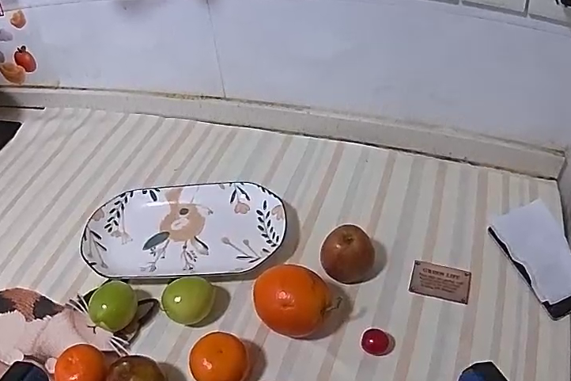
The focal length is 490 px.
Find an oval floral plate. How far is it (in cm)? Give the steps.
Position in the image: (166, 233)
Edges: (81, 239), (285, 224)
Apparent size = √((285 - 81)² + (239 - 224)²) = 205 px
Actual size ≈ 27.7 cm
Distance from the camera = focal length × actual size / apparent size = 490 × 27.7 / 205 = 66.2 cm
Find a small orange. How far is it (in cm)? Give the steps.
Position in the image: (218, 358)
Edges: (189, 361), (247, 361)
Apparent size = 247 - 189 = 58 px
Actual size ≈ 6.0 cm
Distance from the camera = focal length × actual size / apparent size = 490 × 6.0 / 58 = 50.7 cm
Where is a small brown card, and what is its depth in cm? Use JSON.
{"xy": [429, 280], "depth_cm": 56.0}
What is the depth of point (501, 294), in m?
0.53
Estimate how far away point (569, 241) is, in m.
0.60
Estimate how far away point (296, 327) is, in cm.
49.9
